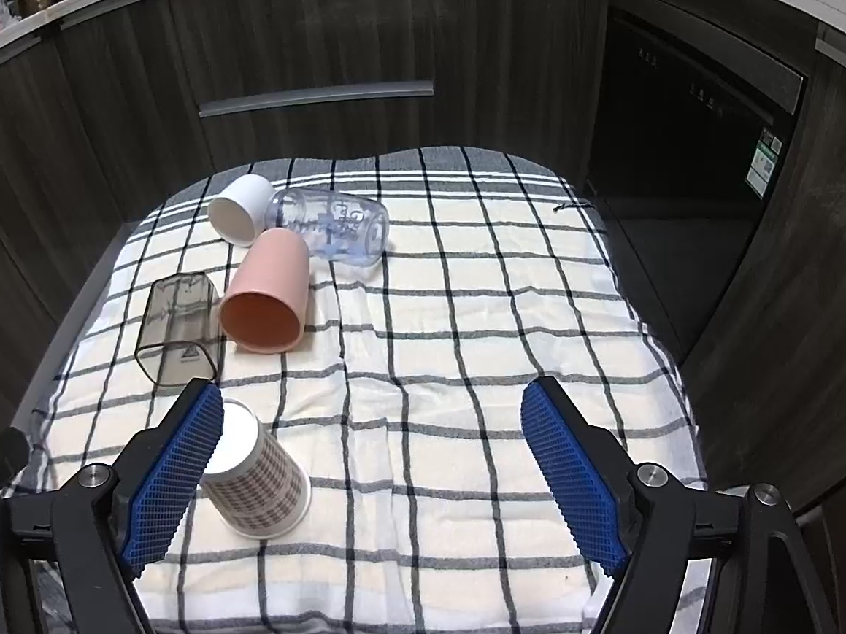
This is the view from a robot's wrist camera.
Suppose the image is mirrored so that its left and right trade places. Is the dishwasher then on the left or right side? Answer: left
If the items were listed from top to bottom as they appear in the image, would the dishwasher come before the white cup at column 237, row 211? Answer: yes
With a barrier placed midway between the white cup at column 237, row 211 and the dishwasher, which side of it in the image, left or right, would the arm reach to grab the white cup at column 237, row 211? Answer: left
To push the pink cup at column 261, row 287 aside, should the gripper travel along the right or left part of the frame? Answer: left
With pixel x increasing to the right, is the pink cup at column 261, row 287's x-coordinate minus the image centre's x negative or positive? Answer: negative
